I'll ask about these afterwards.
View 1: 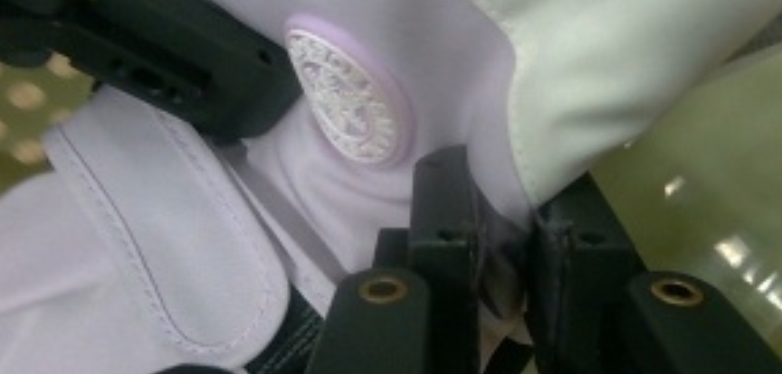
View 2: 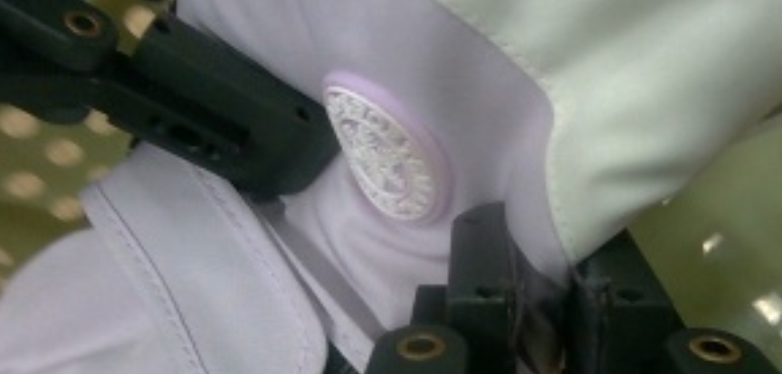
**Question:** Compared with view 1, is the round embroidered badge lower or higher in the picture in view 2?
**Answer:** lower

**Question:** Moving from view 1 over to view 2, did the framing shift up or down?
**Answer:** up

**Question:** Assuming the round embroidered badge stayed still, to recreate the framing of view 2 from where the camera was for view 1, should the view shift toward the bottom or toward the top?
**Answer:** toward the top

